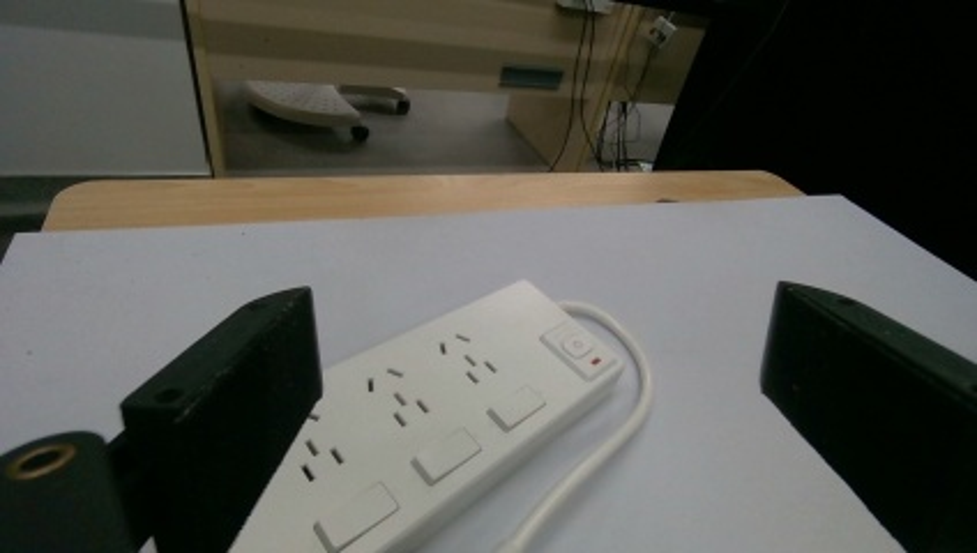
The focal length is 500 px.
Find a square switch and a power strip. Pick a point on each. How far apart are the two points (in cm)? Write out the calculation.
Square switch: pixel (517, 408), depth ≈ 24.1 cm
Power strip: pixel (445, 420), depth ≈ 23.1 cm
Difference in the image plane ≈ 3.4 cm
Depth difference = 24.1 - 23.1 = 1.0 cm
Distance = sqrt(difference in the image plane^2 + depth difference^2) = sqrt(3.4^2 + 1.0^2) = 3.5 cm
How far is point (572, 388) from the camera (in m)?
0.261
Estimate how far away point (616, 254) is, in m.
0.415
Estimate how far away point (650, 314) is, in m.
0.363
